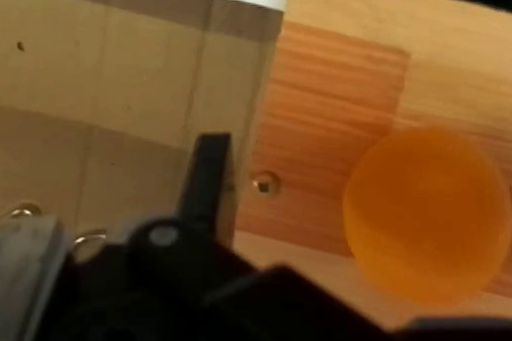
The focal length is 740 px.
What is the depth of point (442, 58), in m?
0.203
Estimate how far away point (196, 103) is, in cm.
30.8
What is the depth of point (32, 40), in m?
0.306
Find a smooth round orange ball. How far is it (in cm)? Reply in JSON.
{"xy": [424, 193], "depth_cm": 19.7}
